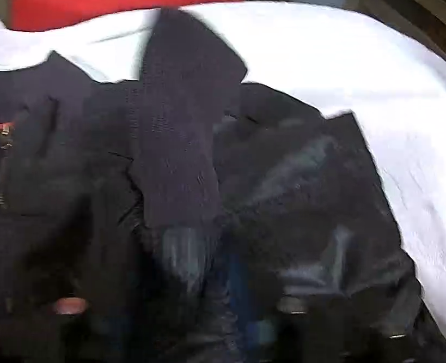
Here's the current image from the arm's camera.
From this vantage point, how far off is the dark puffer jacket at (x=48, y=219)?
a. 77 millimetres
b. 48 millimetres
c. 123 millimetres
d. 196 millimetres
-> d
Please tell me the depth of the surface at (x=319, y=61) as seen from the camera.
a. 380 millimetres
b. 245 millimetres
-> a
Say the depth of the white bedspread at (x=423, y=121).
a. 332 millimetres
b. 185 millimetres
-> a
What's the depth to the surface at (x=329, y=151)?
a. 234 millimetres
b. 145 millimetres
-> a
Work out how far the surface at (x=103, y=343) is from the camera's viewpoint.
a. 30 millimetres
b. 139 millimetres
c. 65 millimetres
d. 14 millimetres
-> c
